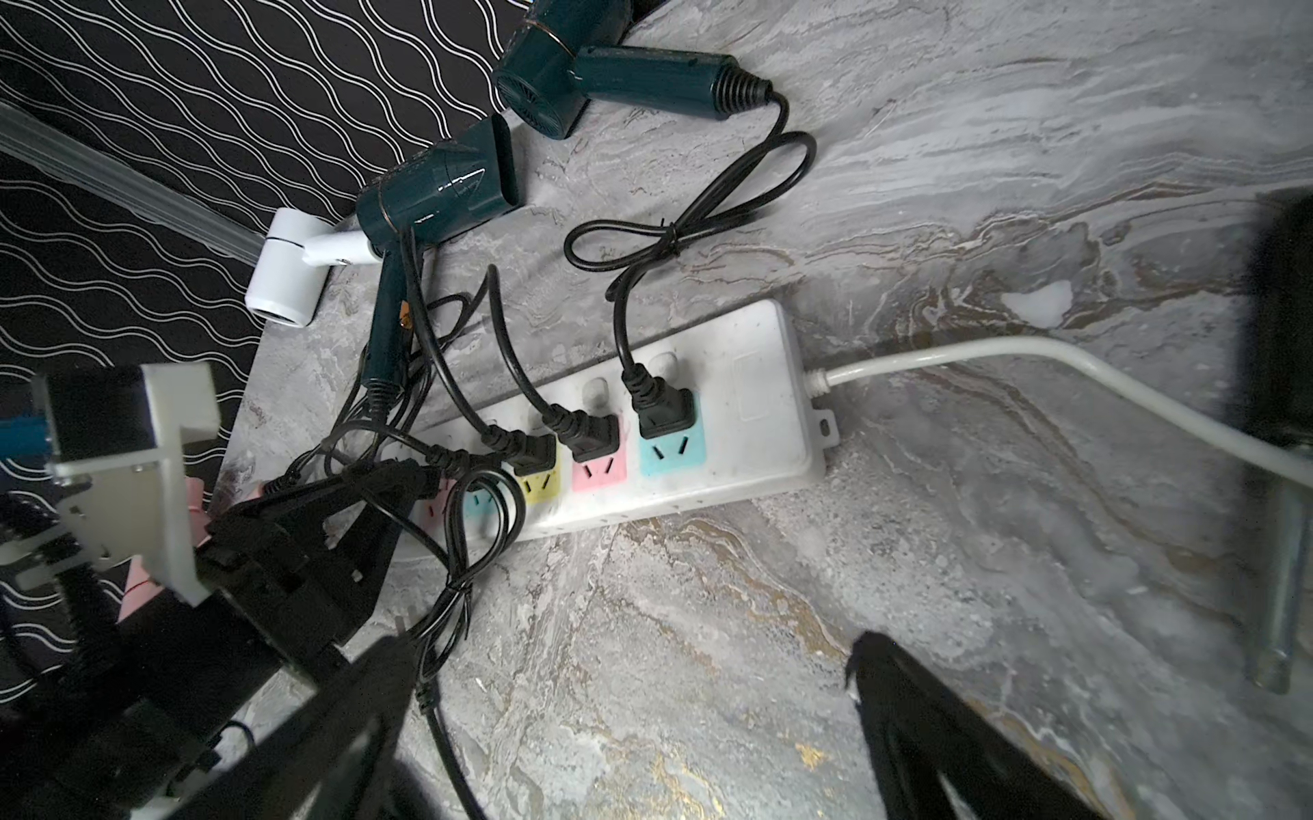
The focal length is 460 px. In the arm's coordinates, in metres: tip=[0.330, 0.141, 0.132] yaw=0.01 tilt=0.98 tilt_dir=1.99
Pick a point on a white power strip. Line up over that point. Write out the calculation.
White power strip: pixel (749, 451)
Spot straight below the gripper: (799, 641)
Offset right in the picture ≈ -0.004 m
Offset up in the picture ≈ 0.069 m
Picture right, in the arm's axes = (cos(yaw), sin(yaw)) = (cos(0.01), sin(0.01)) = (1.000, 0.010)
Picture up, in the arm's axes = (-sin(yaw), cos(yaw)) = (-0.010, 1.000)
Move = offset right * picture right + offset up * picture up = -0.004 * (1.000, 0.010) + 0.069 * (-0.010, 1.000) = (-0.005, 0.069) m
New position = tip + move = (0.330, 0.141) + (-0.005, 0.069) = (0.325, 0.210) m
Length of the move = sqrt((-0.005)^2 + 0.069^2) = 0.069 m
Lined up before the move (within 0.02 m)? 0.069 >= 0.02, so no
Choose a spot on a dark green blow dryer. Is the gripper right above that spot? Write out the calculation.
Dark green blow dryer: pixel (567, 63)
Spot straight below the gripper: (799, 641)
Offset right in the picture ≈ -0.107 m
Offset up in the picture ≈ 0.358 m
Picture right, in the arm's axes = (cos(yaw), sin(yaw)) = (cos(0.01), sin(0.01)) = (1.000, 0.010)
Picture up, in the arm's axes = (-sin(yaw), cos(yaw)) = (-0.010, 1.000)
Move = offset right * picture right + offset up * picture up = -0.107 * (1.000, 0.010) + 0.358 * (-0.010, 1.000) = (-0.111, 0.357) m
New position = tip + move = (0.330, 0.141) + (-0.111, 0.357) = (0.219, 0.498) m
Length of the move = sqrt((-0.111)^2 + 0.357^2) = 0.374 m
Lined up (within 0.02 m)? 0.374 >= 0.02, so no
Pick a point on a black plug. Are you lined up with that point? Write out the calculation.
Black plug: pixel (663, 405)
Spot straight below the gripper: (799, 641)
Offset right in the picture ≈ -0.036 m
Offset up in the picture ≈ 0.088 m
Picture right, in the arm's axes = (cos(yaw), sin(yaw)) = (cos(0.01), sin(0.01)) = (1.000, 0.010)
Picture up, in the arm's axes = (-sin(yaw), cos(yaw)) = (-0.010, 1.000)
Move = offset right * picture right + offset up * picture up = -0.036 * (1.000, 0.010) + 0.088 * (-0.010, 1.000) = (-0.037, 0.088) m
New position = tip + move = (0.330, 0.141) + (-0.037, 0.088) = (0.293, 0.229) m
Length of the move = sqrt((-0.037)^2 + 0.088^2) = 0.095 m
Lined up (within 0.02 m)? 0.095 >= 0.02, so no
